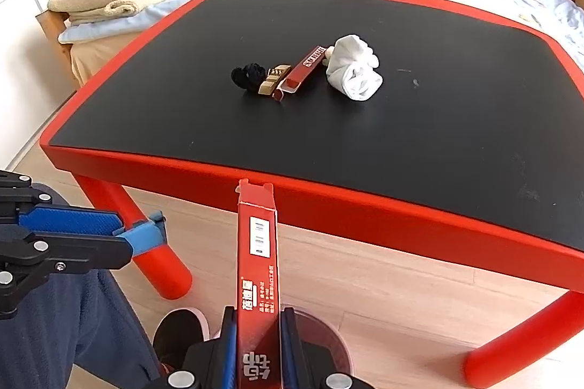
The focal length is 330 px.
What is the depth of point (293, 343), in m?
0.095
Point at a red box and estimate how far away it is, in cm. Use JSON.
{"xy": [257, 376], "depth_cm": 10.5}
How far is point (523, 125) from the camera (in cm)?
22.4
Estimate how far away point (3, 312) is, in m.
0.099
